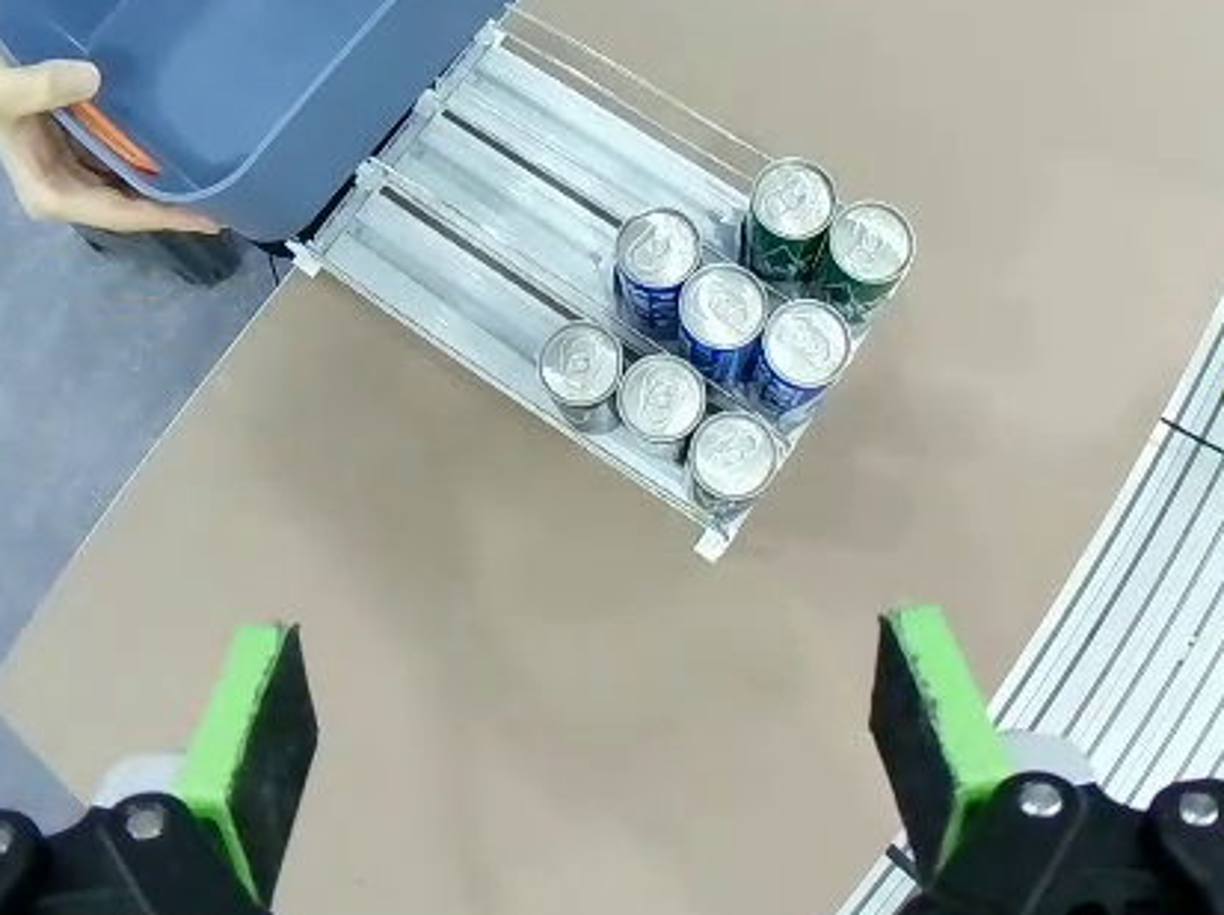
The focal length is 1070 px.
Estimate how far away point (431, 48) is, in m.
0.528
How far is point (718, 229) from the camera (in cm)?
76.7
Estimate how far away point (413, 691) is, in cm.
70.1
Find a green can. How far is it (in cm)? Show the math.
Position in the image: (869, 238)
Endpoints: (831, 232), (896, 284)
Size in the image = √((896 − 831)² + (284 − 232)²) = 83 px
Actual size ≈ 4.9 cm
Depth = focal length × actual size ÷ size in the image = 1070 × 4.9 ÷ 83 = 63.2 cm
